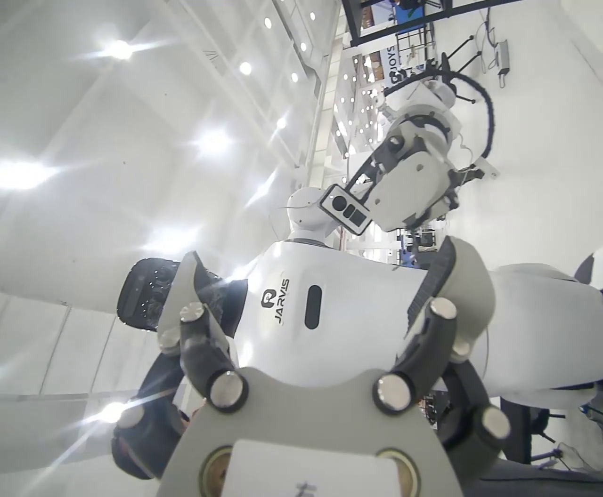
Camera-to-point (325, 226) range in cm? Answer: 49.9 centimeters.
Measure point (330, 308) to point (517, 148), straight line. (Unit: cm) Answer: Straight line: 219.6 centimeters.
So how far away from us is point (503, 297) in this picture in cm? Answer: About 33.2 centimeters from the camera.
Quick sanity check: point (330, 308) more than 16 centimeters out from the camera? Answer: Yep
